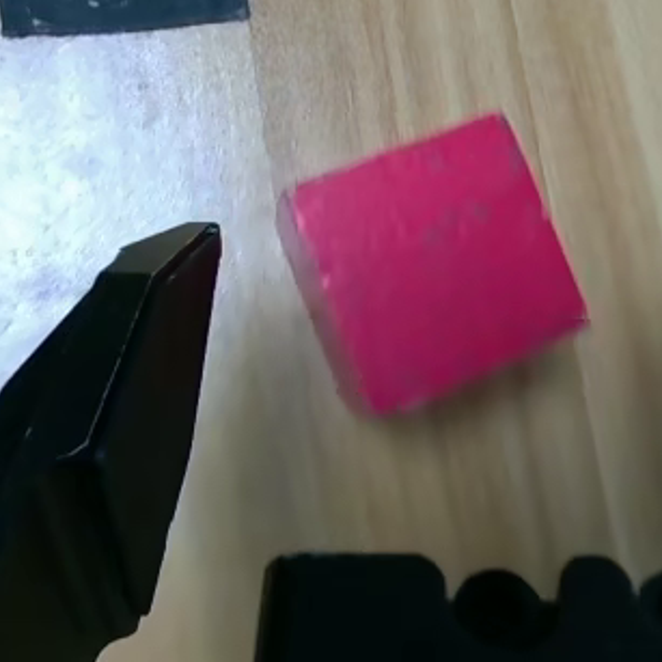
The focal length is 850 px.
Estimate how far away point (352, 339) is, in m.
0.13
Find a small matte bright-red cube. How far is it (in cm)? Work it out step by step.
Position in the image: (434, 259)
Opposite edges: (384, 150), (477, 382)
Size in the image = sqrt((477 - 384)**2 + (382 - 150)**2) = 250 px
Physical size ~ 4.0 cm
Distance = focal length * physical size / size in the image = 850 * 4.0 / 250 = 13.6 cm
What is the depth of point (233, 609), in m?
0.16
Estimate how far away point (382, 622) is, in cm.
5.9
